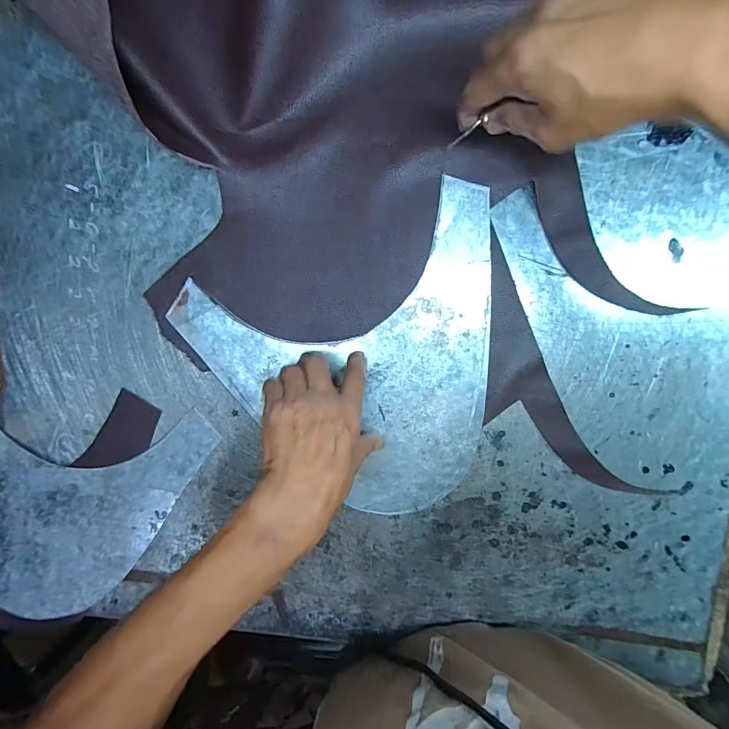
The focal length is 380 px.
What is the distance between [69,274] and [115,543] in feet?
0.936

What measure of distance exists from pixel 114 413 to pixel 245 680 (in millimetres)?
1391

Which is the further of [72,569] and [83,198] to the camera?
[72,569]

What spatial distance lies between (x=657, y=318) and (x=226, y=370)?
42.4 centimetres

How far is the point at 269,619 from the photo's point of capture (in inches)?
16.42

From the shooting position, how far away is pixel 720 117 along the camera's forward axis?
0.538 feet

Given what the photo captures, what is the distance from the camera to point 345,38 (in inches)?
12.79

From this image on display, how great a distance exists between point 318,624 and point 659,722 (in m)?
0.309

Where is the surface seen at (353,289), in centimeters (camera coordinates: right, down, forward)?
(-1.0, -7.3, 36.8)

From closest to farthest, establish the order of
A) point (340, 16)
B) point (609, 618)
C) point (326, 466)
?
point (326, 466) < point (340, 16) < point (609, 618)

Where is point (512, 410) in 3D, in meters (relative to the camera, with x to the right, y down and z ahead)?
(0.149, 0.046, 0.378)

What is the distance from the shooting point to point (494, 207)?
35.0 centimetres

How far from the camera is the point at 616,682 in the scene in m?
0.256

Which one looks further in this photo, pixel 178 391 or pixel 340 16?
pixel 178 391

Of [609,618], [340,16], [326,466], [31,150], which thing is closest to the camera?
[326,466]

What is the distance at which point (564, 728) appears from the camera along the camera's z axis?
221 mm

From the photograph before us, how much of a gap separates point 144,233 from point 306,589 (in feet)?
1.327

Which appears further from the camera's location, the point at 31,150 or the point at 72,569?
the point at 72,569

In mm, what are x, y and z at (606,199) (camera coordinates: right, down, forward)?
(225, -154, 351)

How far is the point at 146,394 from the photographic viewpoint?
1.268 feet

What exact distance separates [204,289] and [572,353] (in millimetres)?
366

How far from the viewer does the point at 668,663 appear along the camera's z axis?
0.394 meters

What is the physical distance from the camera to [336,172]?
35.1 centimetres
